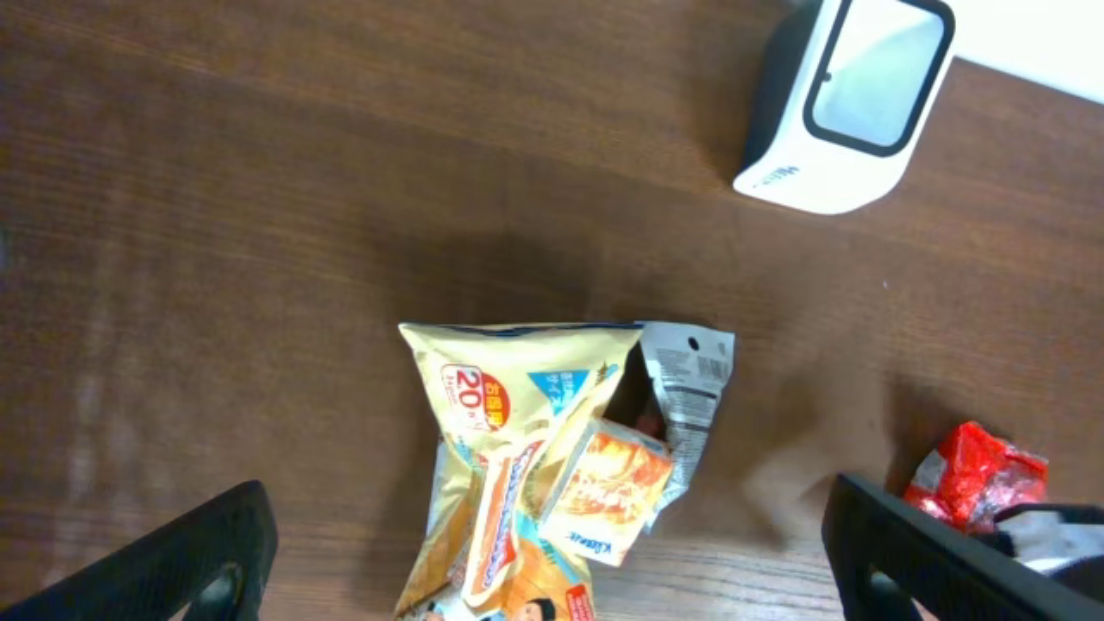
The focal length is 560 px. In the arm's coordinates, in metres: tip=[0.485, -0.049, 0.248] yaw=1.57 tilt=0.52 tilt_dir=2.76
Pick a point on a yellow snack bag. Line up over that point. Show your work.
Yellow snack bag: at (520, 380)
Where the gripper would land: (472, 388)
Offset right in the image ≈ 0.025 m
Offset up in the image ≈ 0.004 m
Image right, in the arm's axes = (cos(yaw), sin(yaw)) = (cos(1.57), sin(1.57)) = (0.001, 1.000)
Image up, in the arm's axes = (-sin(yaw), cos(yaw)) = (-1.000, 0.001)
Move = offset right × image right + offset up × image up = 0.025 × (0.001, 1.000) + 0.004 × (-1.000, 0.001) = (-0.004, 0.025) m
New position = tip + move = (0.485, -0.049) + (-0.004, 0.025) = (0.481, -0.024) m
Distance to move = √((-0.004)² + 0.025²) = 0.025 m
Lined up before the move (within 0.02 m)? 0.025 ≥ 0.02, so no
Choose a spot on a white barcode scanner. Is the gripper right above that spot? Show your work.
White barcode scanner: at (856, 59)
Where the gripper would land: (472, 388)
Offset right in the image ≈ 0.214 m
Offset up in the image ≈ 0.184 m
Image right, in the arm's axes = (cos(yaw), sin(yaw)) = (cos(1.57), sin(1.57)) = (0.001, 1.000)
Image up, in the arm's axes = (-sin(yaw), cos(yaw)) = (-1.000, 0.001)
Move = offset right × image right + offset up × image up = 0.214 × (0.001, 1.000) + 0.184 × (-1.000, 0.001) = (-0.184, 0.214) m
New position = tip + move = (0.485, -0.049) + (-0.184, 0.214) = (0.301, 0.165) m
Distance to move = √((-0.184)² + 0.214²) = 0.282 m
Lined up (within 0.02 m)? 0.282 ≥ 0.02, so no
